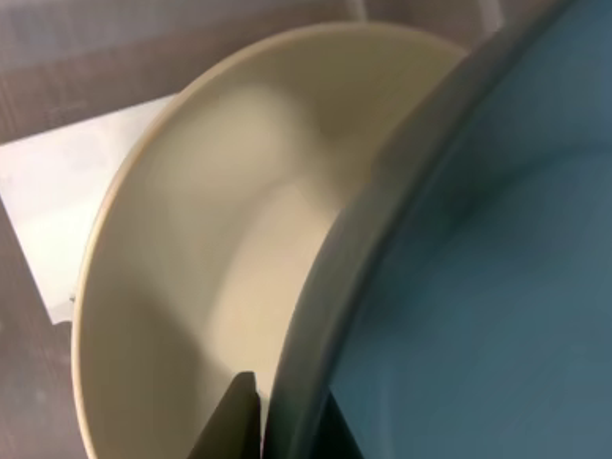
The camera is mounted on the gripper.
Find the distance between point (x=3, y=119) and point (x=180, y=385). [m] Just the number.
0.120
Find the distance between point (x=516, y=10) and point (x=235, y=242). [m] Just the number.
0.198
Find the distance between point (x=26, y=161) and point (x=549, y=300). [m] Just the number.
0.180
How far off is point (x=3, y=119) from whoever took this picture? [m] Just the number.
0.183
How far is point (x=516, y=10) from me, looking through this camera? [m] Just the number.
0.275
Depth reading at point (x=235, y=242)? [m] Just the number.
0.201
